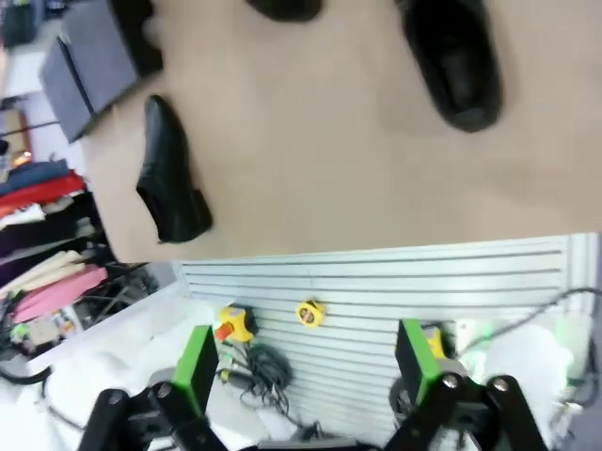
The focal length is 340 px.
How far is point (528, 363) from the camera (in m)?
0.43
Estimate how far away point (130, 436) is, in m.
0.08
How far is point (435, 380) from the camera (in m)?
0.10
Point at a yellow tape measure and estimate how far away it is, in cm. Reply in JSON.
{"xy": [310, 310], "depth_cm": 71.1}
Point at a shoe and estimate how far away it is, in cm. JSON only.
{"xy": [179, 209], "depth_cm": 54.0}
